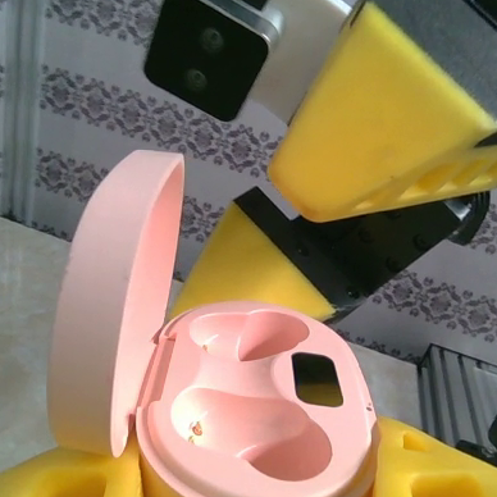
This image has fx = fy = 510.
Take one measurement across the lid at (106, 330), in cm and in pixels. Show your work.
Real size ≈ 4.7 cm
Edges: (80, 448), (146, 151)
Size in the image = √((146 − 80)² + (448 − 151)²) = 304 px
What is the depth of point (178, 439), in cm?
7.3
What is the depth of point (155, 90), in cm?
73.9
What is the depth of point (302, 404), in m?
0.08
